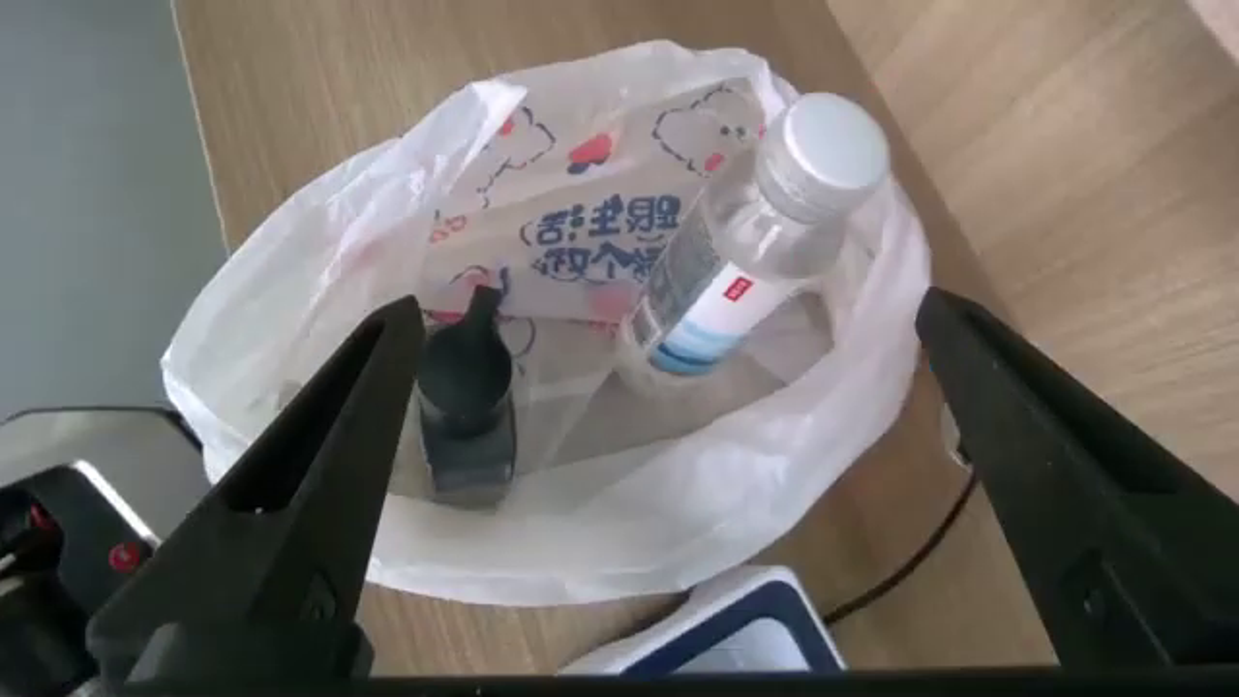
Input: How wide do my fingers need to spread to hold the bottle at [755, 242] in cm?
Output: My estimate is 5.3 centimeters.
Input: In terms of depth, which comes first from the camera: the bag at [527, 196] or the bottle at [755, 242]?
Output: The closer one is the bottle.
